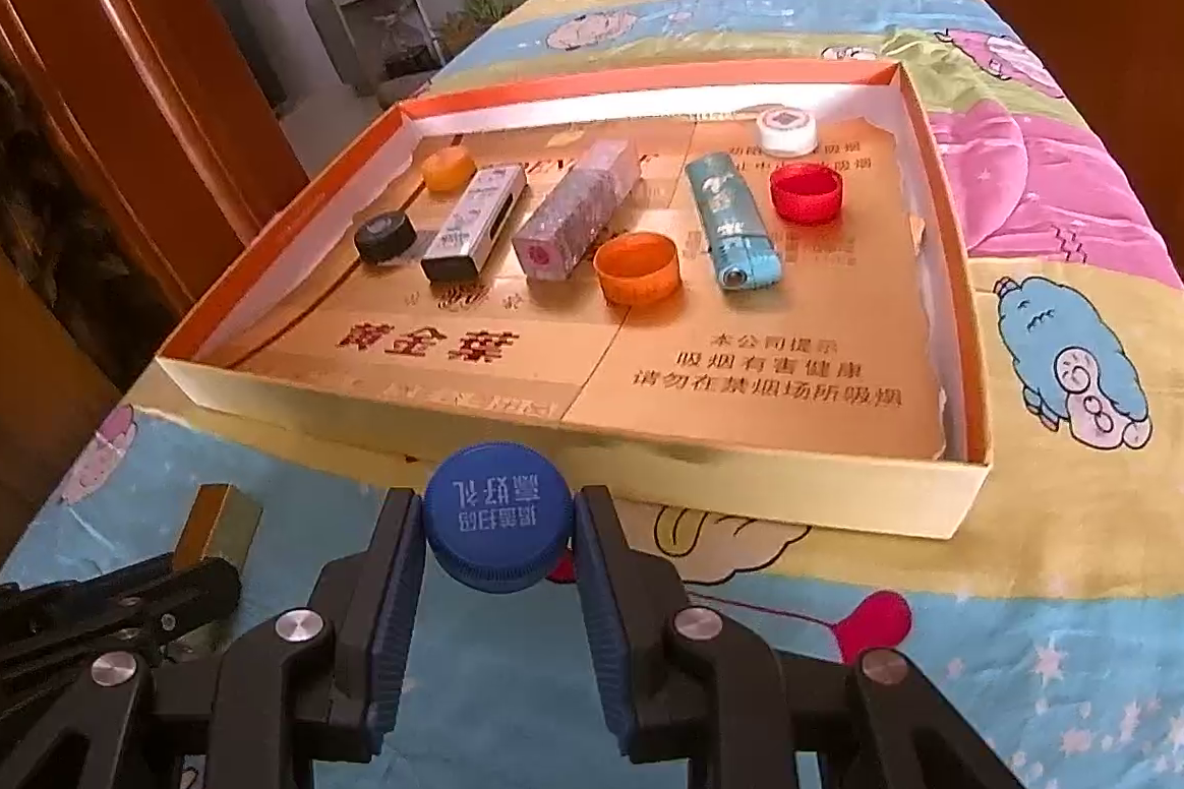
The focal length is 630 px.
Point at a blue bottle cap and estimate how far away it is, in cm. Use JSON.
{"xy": [498, 512], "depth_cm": 11.5}
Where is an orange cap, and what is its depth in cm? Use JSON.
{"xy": [635, 264], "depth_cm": 22.5}
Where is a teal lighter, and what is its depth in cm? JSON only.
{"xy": [736, 237], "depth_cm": 20.7}
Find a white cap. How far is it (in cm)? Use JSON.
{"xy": [787, 131], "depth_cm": 25.0}
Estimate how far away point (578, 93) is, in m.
0.325
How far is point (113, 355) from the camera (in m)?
0.323
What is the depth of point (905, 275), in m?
0.184
